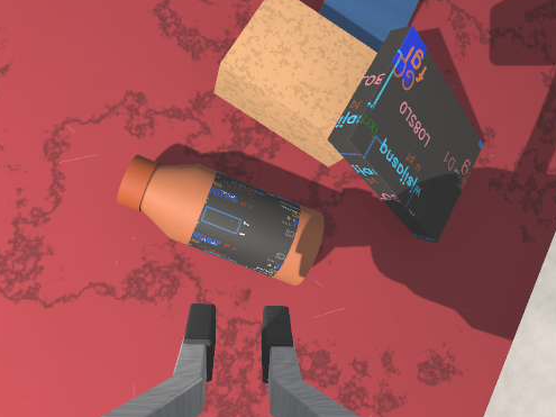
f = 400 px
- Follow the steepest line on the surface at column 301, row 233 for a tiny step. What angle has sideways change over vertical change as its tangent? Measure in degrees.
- roughly 80 deg
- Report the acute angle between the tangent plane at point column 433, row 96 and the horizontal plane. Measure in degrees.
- roughly 29 deg
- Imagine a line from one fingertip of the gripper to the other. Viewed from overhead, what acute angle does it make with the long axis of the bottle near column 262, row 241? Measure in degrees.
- roughly 19 deg
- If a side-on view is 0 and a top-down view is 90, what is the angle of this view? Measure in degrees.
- roughly 74 deg
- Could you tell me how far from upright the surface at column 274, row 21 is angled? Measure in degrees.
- roughly 90 deg
